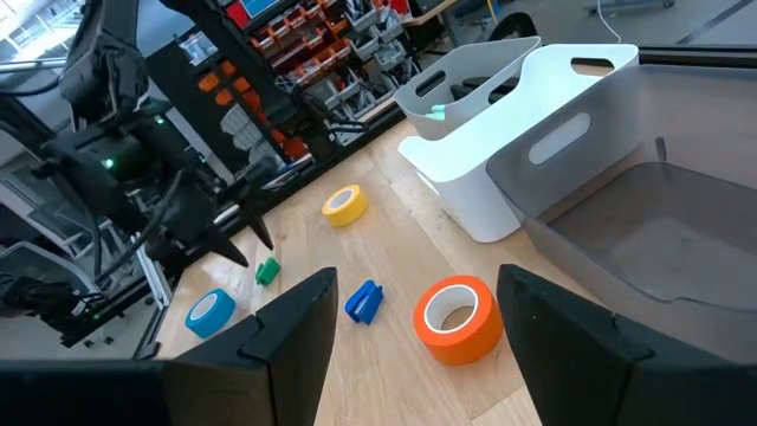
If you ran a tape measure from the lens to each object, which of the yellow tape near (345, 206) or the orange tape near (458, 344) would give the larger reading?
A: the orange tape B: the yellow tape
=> B
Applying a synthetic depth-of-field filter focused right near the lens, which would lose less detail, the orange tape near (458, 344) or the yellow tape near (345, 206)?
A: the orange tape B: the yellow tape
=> A
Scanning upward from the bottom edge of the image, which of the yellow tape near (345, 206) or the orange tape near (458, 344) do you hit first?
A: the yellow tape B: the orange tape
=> B
